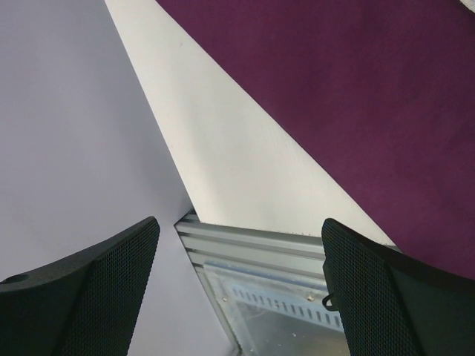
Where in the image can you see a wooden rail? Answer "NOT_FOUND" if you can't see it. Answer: NOT_FOUND
